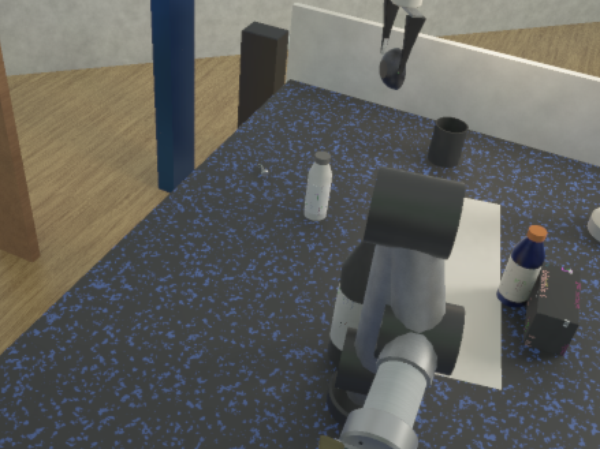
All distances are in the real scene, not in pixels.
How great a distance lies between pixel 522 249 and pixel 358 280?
36.1 centimetres

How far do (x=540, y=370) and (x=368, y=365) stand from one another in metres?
0.361

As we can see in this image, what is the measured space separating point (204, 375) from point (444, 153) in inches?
31.66

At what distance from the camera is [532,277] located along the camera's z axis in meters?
1.205

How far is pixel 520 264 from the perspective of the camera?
46.95 inches

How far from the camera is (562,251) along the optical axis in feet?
4.565

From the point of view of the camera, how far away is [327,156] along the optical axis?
1325 millimetres

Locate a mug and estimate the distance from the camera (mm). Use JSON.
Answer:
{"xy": [446, 142], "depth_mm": 1557}

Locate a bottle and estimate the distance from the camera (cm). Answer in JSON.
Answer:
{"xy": [522, 268], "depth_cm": 119.3}

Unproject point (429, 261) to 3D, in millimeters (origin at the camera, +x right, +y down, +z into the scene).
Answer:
(149, 42, 792)

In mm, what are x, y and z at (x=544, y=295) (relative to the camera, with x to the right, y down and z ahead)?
(412, 120, 1167)

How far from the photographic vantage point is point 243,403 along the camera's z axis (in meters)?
1.030

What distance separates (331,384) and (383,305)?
0.227 meters

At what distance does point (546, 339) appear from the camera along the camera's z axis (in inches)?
45.56

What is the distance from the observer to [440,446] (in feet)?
3.294

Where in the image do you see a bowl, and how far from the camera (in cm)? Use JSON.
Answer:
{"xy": [391, 68], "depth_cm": 135.3}

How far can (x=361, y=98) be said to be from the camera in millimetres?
1820
